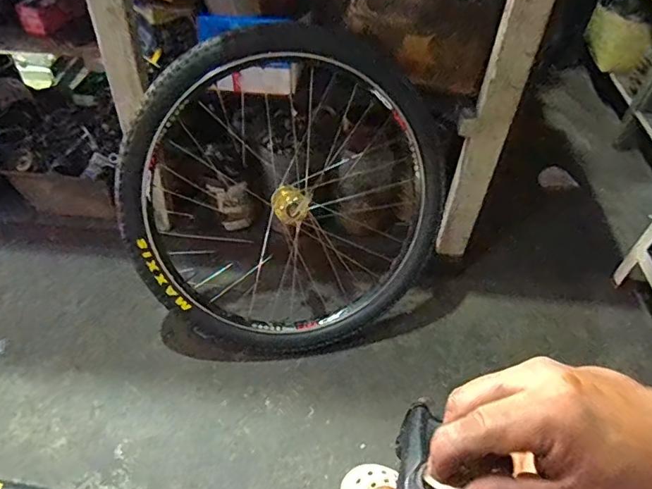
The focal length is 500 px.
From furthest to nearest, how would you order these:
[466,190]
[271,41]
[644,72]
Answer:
[644,72]
[466,190]
[271,41]

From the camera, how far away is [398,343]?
3.680 feet

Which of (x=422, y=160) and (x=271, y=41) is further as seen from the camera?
(x=422, y=160)

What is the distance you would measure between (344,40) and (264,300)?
572 mm

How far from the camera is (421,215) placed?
1.07 metres

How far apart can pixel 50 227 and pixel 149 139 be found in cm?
53.4

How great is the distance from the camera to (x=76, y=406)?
979mm

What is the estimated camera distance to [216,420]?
975mm

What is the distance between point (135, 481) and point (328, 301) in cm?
57.6

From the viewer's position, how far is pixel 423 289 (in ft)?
4.07

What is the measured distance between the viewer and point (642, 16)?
6.295 feet

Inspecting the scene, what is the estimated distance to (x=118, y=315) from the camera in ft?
3.81

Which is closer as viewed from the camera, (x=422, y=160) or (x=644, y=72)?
(x=422, y=160)

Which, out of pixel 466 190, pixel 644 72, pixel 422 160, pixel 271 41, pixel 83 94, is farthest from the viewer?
pixel 644 72

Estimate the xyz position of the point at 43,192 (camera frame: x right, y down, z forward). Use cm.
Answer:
(-67.3, -12.3, 117.4)

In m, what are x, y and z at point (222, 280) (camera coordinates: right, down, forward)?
(-0.259, 0.091, 1.228)

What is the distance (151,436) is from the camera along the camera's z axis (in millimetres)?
945

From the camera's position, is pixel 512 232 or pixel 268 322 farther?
pixel 512 232

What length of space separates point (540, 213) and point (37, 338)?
133.7 centimetres

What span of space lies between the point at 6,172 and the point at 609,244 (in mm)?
1599

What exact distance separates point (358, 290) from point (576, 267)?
0.62 meters

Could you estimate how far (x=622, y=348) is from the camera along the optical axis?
1.18 m

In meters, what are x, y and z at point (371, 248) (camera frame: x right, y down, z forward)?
(0.099, 0.011, 1.103)
